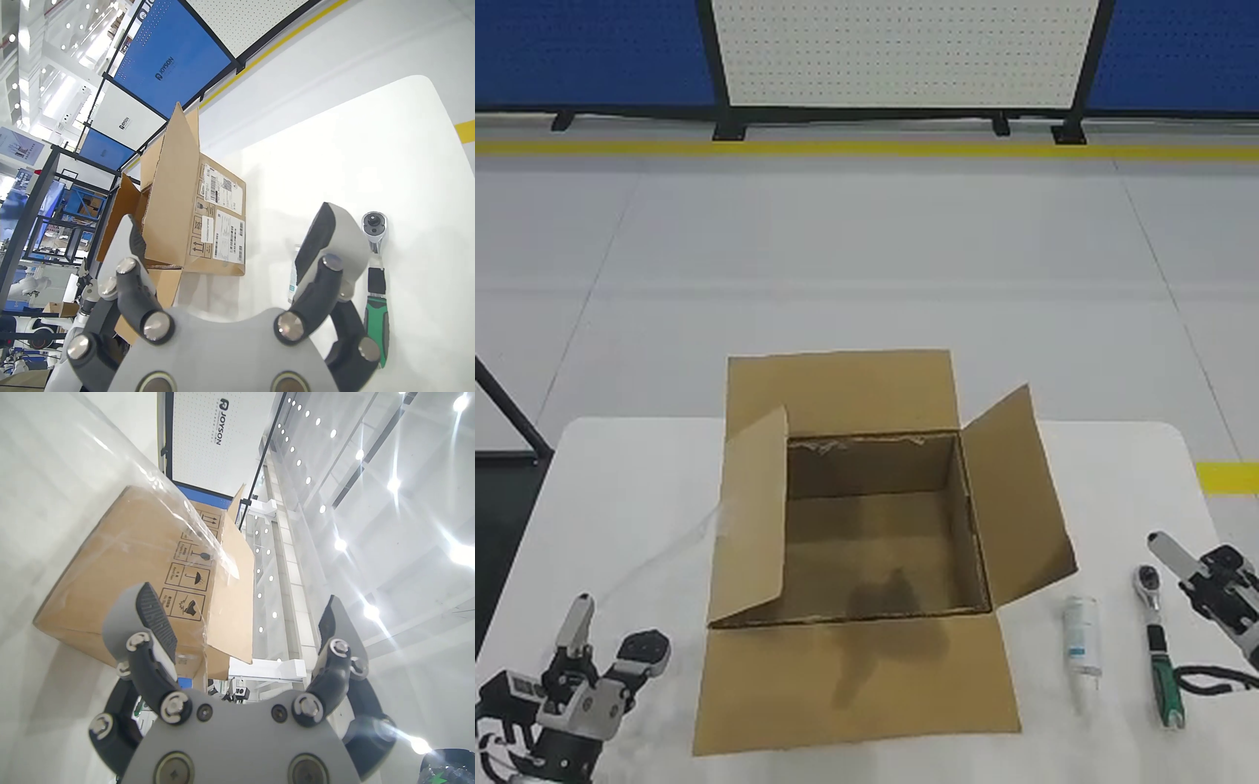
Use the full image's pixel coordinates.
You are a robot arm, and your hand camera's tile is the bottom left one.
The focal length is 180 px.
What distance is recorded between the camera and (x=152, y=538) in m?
0.229

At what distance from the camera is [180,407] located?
160.6 cm

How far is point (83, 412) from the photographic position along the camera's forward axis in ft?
0.513

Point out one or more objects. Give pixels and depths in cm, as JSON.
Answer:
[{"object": "box", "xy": [131, 570], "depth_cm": 20.3}]

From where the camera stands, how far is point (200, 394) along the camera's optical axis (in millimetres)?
1523

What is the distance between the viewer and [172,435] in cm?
179.4

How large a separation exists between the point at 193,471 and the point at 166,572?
7.737 ft

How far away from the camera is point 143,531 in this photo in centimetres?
23.1

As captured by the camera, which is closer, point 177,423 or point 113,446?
point 113,446

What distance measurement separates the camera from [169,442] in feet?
6.075

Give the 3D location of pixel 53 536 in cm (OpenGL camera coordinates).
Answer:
(-18.7, 5.1, -16.3)

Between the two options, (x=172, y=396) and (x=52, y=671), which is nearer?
(x=52, y=671)

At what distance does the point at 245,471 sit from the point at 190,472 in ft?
2.161

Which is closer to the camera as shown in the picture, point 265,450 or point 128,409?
point 128,409

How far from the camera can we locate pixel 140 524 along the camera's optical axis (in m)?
0.235

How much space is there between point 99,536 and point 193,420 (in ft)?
7.244

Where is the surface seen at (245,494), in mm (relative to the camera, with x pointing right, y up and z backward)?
(44, 1213, -2275)

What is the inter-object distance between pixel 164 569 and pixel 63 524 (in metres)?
0.110
